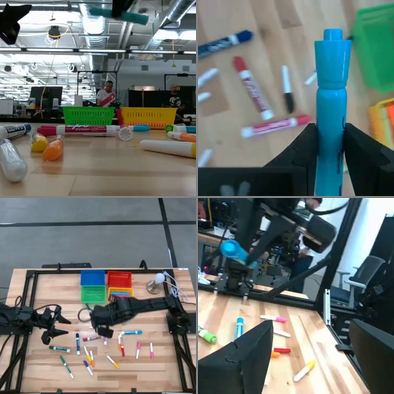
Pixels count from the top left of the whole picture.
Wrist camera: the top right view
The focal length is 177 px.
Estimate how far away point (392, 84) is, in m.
0.340
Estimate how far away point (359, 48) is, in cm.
33.5
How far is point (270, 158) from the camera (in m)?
0.322
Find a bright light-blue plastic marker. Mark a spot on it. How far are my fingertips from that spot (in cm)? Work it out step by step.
Where the fingertips would meet: at (330, 129), depth ≈ 10.9 cm
Bright light-blue plastic marker: at (332, 86), depth ≈ 9.0 cm
Forward = object depth − fingertip depth = 9.0 − 10.9 = -1.9 cm
Right of the fingertips ≈ -0.1 cm
Down from the fingertips ≈ -2.5 cm
Total distance = √(forward² + right² + down²) = √((-1.9)² + (-0.1)² + (-2.5)²) = 3.1 cm
